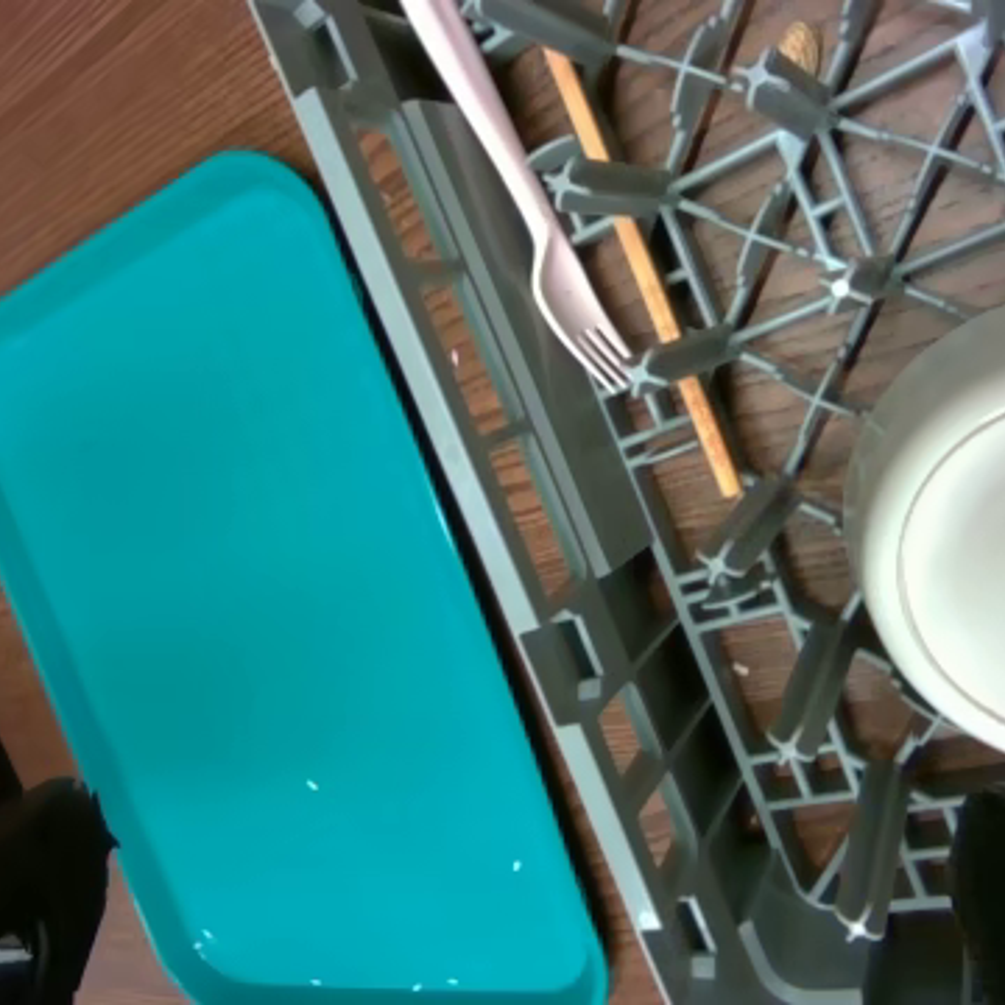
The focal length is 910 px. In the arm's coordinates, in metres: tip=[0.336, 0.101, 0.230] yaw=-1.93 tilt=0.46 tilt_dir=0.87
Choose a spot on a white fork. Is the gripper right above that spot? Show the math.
White fork: at (523, 207)
Going straight down, the gripper lands at: (834, 432)
Offset right in the image ~ -0.100 m
Offset up in the image ~ 0.069 m
Image right, in the arm's axes = (cos(yaw), sin(yaw)) = (cos(-1.93), sin(-1.93)) = (-0.352, -0.936)
Image up, in the arm's axes = (-sin(yaw), cos(yaw)) = (0.936, -0.352)
Move = offset right * image right + offset up * image up = -0.100 * (-0.352, -0.936) + 0.069 * (0.936, -0.352) = (0.100, 0.069) m
New position = tip + move = (0.336, 0.101) + (0.100, 0.069) = (0.436, 0.170) m
Length of the move = sqrt(0.100**2 + 0.069**2) = 0.121 m
Lined up (within 0.02 m)? 0.121 >= 0.02, so no
